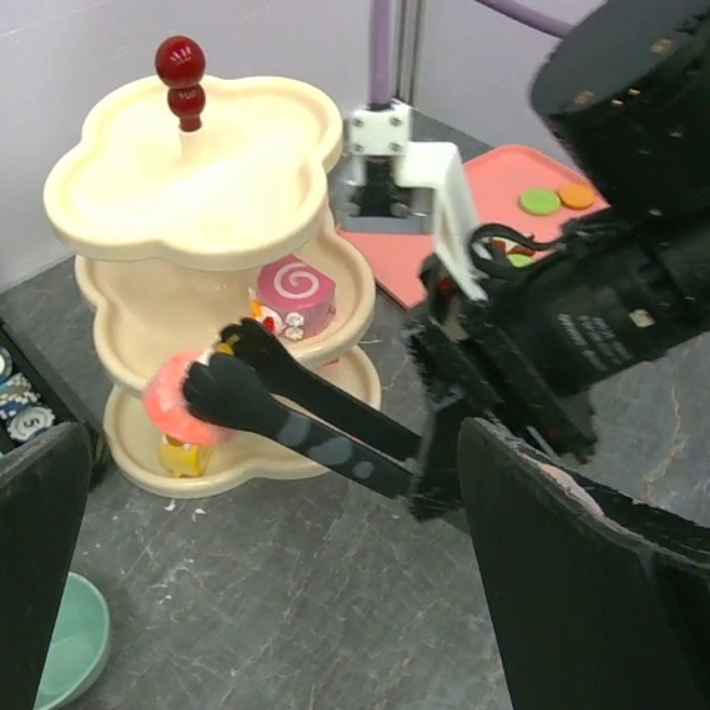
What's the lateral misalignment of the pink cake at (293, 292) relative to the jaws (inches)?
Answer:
Right by 0.5 inches.
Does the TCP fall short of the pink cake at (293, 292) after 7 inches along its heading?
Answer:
Yes.
